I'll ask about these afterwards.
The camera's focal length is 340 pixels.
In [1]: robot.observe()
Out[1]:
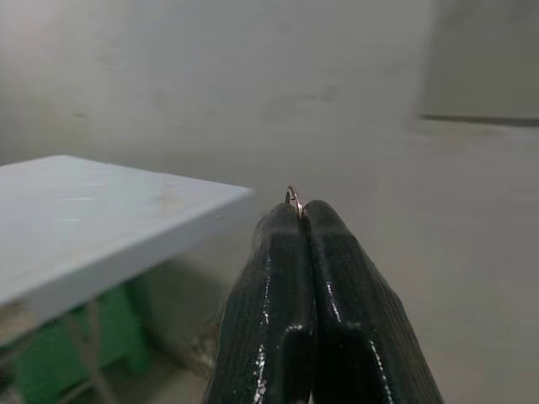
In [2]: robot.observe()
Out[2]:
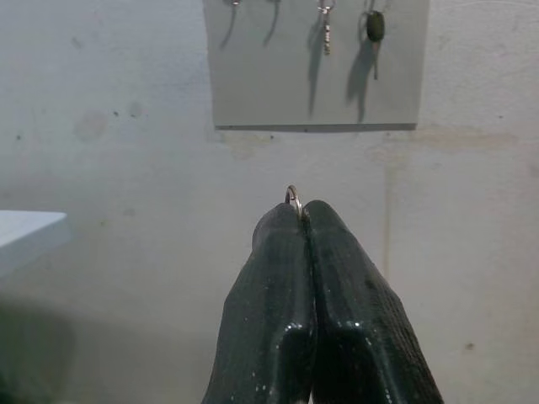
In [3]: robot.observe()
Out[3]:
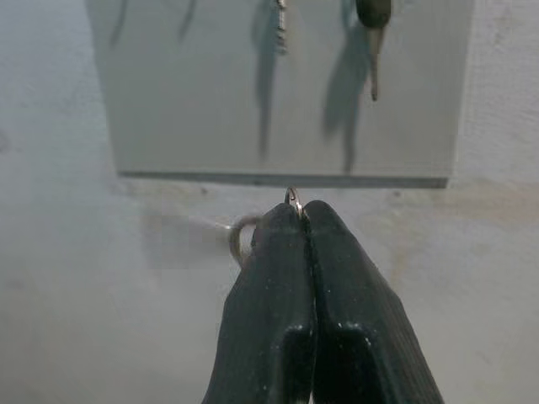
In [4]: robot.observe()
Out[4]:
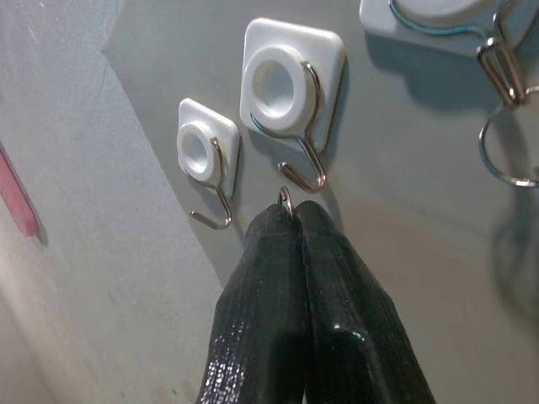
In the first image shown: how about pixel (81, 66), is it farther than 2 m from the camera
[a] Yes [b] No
b
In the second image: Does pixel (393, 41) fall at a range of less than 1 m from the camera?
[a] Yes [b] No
a
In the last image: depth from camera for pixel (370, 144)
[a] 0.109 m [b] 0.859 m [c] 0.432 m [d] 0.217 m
a
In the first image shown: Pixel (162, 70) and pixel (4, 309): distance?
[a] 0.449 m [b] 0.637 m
b
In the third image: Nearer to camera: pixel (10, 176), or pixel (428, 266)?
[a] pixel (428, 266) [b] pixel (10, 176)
a
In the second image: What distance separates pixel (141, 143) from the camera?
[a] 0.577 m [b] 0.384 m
a
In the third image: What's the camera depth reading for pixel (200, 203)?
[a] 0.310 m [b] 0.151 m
a
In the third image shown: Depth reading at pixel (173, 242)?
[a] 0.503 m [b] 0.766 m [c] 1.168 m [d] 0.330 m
d
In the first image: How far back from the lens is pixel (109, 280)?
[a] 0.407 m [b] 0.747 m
a
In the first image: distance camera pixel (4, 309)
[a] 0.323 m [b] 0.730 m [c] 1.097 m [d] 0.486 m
a
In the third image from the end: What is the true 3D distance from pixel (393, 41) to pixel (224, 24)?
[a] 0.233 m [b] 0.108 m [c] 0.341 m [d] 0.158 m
a
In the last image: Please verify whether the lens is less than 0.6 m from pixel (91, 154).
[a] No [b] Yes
b
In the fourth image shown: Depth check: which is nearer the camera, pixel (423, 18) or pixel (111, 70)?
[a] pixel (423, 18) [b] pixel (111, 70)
a
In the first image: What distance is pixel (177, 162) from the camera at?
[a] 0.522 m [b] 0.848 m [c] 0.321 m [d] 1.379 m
b
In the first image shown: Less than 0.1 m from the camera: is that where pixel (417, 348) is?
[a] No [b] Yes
b
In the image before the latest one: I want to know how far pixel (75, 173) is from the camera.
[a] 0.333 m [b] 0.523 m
a
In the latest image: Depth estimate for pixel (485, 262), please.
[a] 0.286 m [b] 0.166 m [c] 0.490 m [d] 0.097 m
d
